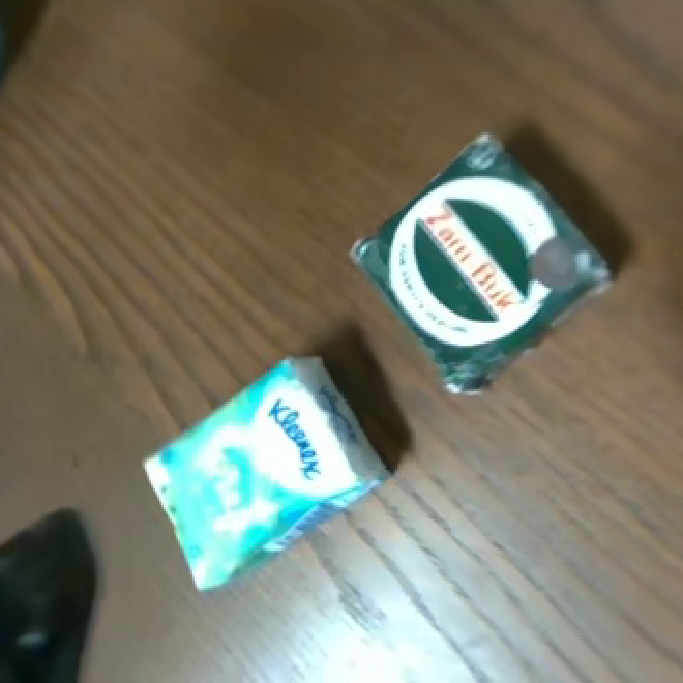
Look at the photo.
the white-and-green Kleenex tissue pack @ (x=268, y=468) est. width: 5.1 cm.
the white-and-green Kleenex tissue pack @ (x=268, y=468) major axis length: 7.4 cm.
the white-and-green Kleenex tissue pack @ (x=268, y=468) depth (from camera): 22.5 cm.
